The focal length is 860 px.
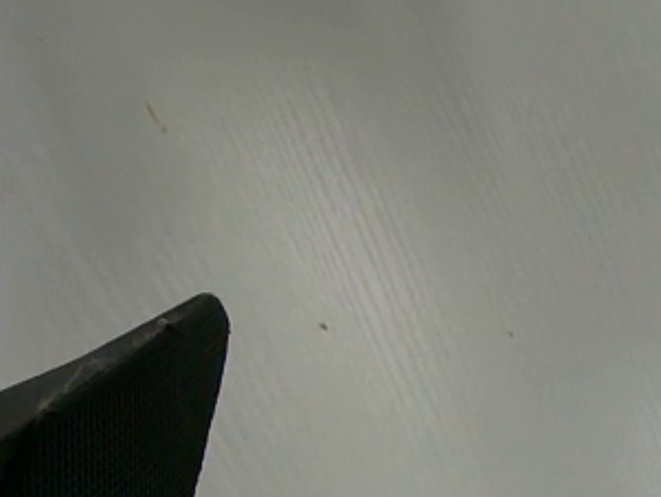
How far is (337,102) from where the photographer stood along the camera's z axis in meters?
0.32

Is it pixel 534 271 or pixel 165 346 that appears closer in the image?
pixel 165 346

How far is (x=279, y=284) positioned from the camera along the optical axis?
1.058 feet

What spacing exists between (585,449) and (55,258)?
0.23 m

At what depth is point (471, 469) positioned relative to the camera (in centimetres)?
36.2

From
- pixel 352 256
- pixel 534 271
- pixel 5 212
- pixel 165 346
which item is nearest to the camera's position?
pixel 165 346

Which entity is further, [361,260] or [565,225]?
[565,225]

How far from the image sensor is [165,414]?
0.13 meters

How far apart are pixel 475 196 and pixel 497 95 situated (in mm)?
42

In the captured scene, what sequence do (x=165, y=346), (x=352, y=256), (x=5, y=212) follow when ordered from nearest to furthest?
(x=165, y=346) → (x=5, y=212) → (x=352, y=256)

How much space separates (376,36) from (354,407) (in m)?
0.14

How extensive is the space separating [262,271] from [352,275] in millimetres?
34

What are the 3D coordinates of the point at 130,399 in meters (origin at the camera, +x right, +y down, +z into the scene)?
(-0.025, 0.019, 0.117)

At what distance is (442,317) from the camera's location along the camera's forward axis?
1.135ft

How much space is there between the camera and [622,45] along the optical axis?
1.158 ft

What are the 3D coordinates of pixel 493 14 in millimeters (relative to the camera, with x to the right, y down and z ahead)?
(64, -93, 332)

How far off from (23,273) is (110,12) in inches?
3.48

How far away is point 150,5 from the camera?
29.3 centimetres

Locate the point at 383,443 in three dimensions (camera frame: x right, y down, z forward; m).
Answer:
(0.022, 0.077, 0.346)

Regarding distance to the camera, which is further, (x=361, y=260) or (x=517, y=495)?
(x=517, y=495)

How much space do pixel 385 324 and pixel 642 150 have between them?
0.14 m

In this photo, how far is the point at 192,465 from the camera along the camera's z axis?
139 mm

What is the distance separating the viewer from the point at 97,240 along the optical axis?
30.0 cm
